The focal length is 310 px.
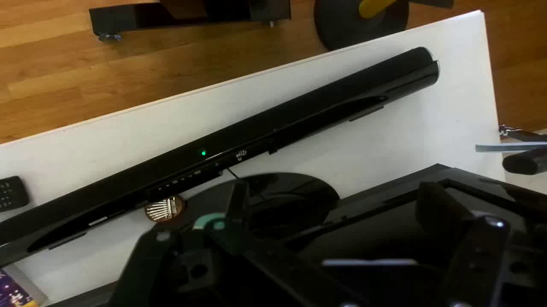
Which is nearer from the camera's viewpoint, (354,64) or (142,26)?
(354,64)

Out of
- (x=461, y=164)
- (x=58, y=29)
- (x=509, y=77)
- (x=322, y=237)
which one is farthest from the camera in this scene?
(x=509, y=77)

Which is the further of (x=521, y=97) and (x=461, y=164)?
(x=521, y=97)

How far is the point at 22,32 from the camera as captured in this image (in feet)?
3.496

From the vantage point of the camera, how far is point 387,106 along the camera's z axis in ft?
1.940

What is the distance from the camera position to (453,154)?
62.5 cm

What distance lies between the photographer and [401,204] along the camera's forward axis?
0.490m

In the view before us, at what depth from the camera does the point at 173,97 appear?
0.556 metres

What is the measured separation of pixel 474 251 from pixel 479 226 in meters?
0.026

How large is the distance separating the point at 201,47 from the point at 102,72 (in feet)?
1.179

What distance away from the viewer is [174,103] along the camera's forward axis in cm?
55.2

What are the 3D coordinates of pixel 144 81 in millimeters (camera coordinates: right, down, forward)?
(-470, -270, 1139)

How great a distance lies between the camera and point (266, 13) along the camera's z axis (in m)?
1.020

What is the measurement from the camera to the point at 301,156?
59.4 centimetres

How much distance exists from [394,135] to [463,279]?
1.834 ft

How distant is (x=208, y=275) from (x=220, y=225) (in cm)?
1.7

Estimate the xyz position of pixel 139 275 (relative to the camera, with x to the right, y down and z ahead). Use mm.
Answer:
(-38, 35, 90)

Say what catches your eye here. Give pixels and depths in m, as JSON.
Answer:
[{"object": "small kalimba", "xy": [164, 209], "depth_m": 0.555}, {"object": "green light", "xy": [204, 153], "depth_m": 0.508}, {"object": "white table", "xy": [461, 106], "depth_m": 0.607}, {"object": "black speaker", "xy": [256, 128], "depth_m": 0.514}]
